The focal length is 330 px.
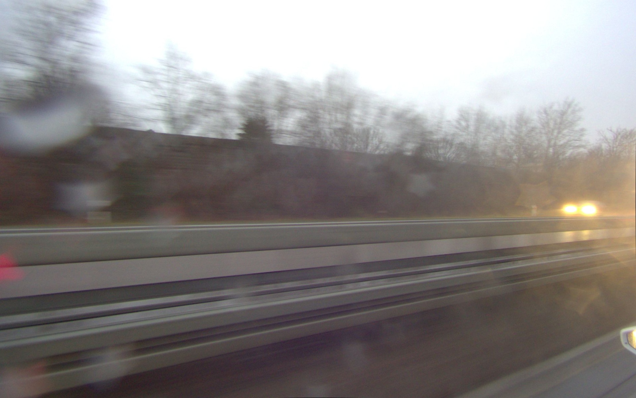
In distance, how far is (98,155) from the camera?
1735 centimetres

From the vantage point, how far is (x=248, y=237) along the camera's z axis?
2.49 meters

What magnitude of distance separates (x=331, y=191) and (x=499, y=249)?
58.4ft

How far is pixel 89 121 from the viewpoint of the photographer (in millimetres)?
16290

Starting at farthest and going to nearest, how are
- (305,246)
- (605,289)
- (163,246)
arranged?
(605,289) → (305,246) → (163,246)

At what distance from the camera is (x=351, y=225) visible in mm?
3038

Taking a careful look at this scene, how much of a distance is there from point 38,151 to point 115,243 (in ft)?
65.8

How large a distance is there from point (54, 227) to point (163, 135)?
2244 cm

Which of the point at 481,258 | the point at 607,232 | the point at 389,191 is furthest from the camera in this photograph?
the point at 389,191

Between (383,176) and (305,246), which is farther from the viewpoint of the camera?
(383,176)

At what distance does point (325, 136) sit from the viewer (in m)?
25.6

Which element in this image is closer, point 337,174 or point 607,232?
point 607,232

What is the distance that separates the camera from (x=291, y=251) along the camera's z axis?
8.70 feet

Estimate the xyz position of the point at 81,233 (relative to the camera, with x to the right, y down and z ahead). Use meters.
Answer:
(-1.50, 0.19, 2.04)

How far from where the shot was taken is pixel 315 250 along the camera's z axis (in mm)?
2969

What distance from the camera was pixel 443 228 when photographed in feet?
11.9

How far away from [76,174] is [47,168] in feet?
6.46

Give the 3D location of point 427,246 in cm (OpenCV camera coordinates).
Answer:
(118, 48, 358)

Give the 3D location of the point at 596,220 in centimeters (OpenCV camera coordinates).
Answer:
(479, 32, 565)

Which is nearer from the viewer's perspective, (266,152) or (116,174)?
(116,174)

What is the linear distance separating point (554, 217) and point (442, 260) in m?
1.90

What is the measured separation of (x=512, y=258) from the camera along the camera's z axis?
464 cm

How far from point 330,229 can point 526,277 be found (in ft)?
9.45
